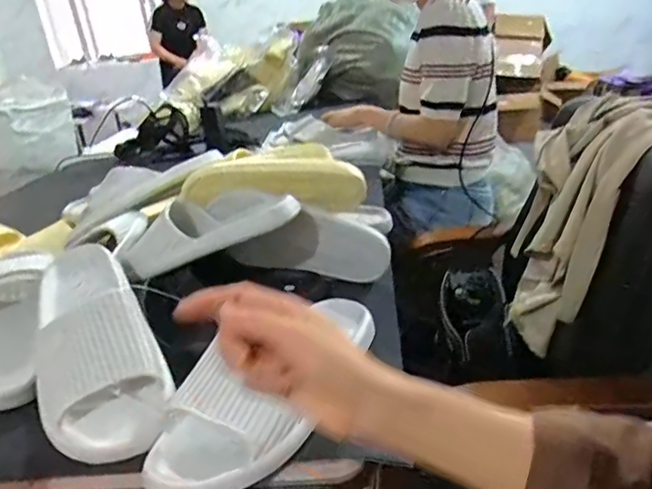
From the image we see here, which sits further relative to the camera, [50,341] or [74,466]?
[50,341]

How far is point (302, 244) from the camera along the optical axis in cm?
72.3

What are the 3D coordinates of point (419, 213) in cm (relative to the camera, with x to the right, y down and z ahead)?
(25.8, -8.4, 148.3)

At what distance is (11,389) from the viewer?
56.4cm

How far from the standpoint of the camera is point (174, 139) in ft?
5.718

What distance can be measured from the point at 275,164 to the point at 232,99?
1.659 meters

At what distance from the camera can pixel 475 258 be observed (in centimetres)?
121.0

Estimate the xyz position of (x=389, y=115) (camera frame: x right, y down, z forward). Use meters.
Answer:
(0.172, -0.346, 1.455)

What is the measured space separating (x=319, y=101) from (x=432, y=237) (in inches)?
70.93

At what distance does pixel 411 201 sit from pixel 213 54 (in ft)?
4.427

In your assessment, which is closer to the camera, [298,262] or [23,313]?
[23,313]

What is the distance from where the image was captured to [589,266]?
2.734 feet

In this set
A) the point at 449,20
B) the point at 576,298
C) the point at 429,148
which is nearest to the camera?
the point at 576,298

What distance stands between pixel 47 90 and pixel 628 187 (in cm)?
263.5

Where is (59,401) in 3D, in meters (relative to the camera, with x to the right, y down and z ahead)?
(-0.245, 0.145, 0.505)

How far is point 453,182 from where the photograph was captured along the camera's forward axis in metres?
1.425

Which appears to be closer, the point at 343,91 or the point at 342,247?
the point at 342,247

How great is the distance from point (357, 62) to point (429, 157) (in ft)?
3.235

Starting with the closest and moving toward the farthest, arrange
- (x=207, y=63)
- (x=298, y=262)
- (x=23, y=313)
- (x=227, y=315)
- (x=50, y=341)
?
(x=227, y=315), (x=50, y=341), (x=23, y=313), (x=298, y=262), (x=207, y=63)

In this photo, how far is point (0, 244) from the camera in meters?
1.080

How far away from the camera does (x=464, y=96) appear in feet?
4.279

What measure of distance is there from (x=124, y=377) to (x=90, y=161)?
1492 millimetres

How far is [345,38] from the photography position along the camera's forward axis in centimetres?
225.9
